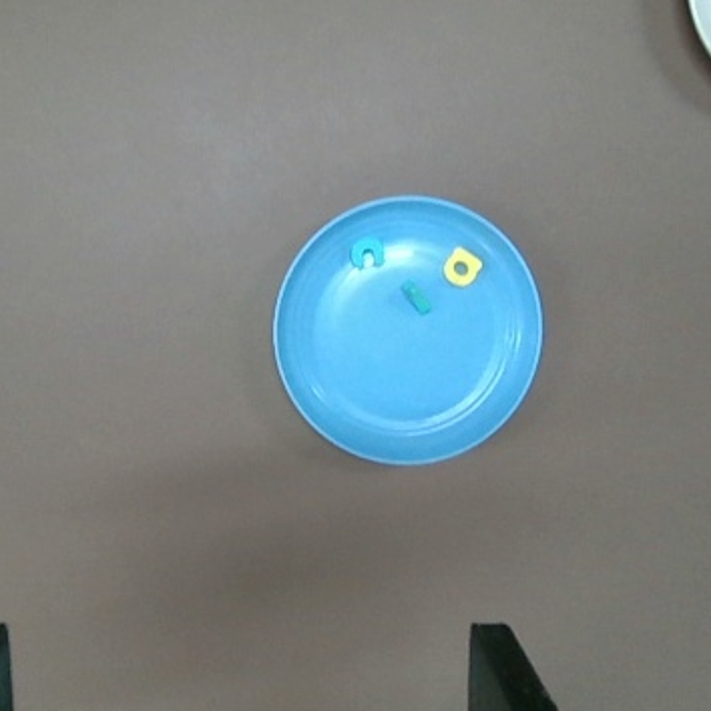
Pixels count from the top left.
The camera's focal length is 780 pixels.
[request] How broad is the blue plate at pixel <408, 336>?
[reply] 196 mm
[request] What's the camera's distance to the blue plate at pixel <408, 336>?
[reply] 588 mm
